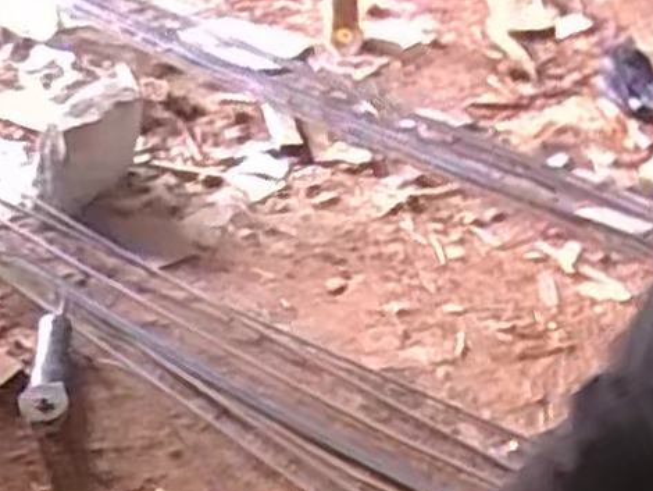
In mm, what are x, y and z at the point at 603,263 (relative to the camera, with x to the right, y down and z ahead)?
(490, 34, 1948)

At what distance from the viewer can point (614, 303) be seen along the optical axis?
74.11 inches

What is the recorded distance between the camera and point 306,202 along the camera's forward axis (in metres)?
2.105

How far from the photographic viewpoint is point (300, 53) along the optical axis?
249.4 cm

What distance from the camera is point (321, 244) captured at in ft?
6.583

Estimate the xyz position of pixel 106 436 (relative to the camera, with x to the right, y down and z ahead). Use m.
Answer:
(-0.341, 0.294, 1.632)

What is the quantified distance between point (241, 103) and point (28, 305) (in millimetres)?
712

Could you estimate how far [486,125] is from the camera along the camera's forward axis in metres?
2.297

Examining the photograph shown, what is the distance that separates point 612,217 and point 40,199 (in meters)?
1.076

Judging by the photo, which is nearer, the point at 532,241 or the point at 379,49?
the point at 532,241

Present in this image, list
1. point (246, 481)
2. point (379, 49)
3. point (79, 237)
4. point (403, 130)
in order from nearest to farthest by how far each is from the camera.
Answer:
point (246, 481), point (79, 237), point (403, 130), point (379, 49)

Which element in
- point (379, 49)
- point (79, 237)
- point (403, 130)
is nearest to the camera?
point (79, 237)

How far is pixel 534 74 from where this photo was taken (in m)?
2.432

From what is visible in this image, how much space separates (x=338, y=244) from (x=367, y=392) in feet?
1.256

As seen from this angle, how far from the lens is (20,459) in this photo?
1.585 meters

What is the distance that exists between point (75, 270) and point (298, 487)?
625mm

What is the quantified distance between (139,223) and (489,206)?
0.668 m

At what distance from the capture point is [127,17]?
2.521 m

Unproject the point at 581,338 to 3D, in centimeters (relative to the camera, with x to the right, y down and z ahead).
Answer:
(42.0, 15.5, 180.2)

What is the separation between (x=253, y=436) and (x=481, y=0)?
1443 mm

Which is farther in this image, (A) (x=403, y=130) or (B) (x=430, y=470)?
(A) (x=403, y=130)

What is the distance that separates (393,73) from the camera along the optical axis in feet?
8.096

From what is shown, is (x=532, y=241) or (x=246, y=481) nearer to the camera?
(x=246, y=481)
